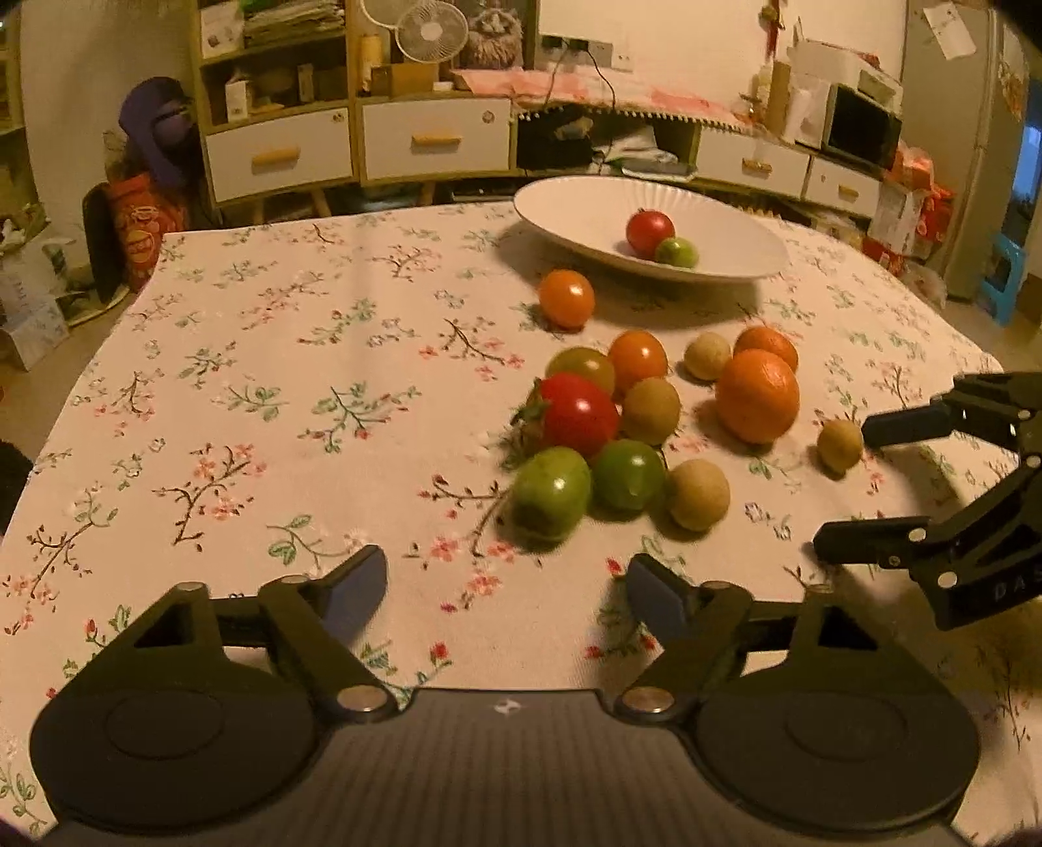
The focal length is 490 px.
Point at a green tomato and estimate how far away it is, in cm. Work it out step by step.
Location: (627, 468)
Edge pixels: (603, 502), (651, 447)
Span in the image = √((651 − 603)² + (502 − 447)²) = 73 px
True span ≈ 2.7 cm
Depth = focal length × true span ÷ span in the image = 490 × 2.7 ÷ 73 = 18.1 cm
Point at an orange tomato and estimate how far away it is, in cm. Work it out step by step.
Location: (566, 292)
Edge pixels: (540, 285), (593, 311)
Span in the image = √((593 − 540)² + (311 − 285)²) = 59 px
True span ≈ 3.3 cm
Depth = focal length × true span ÷ span in the image = 490 × 3.3 ÷ 59 = 27.4 cm
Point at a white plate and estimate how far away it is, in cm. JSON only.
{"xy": [584, 213], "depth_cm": 36.9}
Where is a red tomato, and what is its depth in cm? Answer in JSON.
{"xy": [649, 227], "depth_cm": 32.9}
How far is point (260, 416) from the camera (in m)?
0.208
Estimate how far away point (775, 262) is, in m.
0.290
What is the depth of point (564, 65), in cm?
110.1
